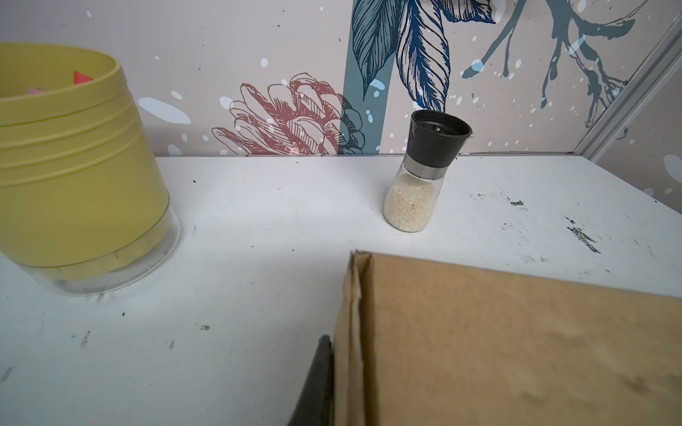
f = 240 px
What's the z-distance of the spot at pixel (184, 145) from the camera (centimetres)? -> Roughly 40 cm.
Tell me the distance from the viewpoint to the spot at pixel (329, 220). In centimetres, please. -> Estimated at 31 cm.
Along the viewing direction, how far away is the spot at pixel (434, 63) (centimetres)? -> I'd say 42 cm.
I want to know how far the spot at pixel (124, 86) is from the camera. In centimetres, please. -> Roughly 17 cm.
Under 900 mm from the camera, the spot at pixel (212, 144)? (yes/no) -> Yes
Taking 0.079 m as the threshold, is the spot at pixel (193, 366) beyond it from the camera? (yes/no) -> Yes
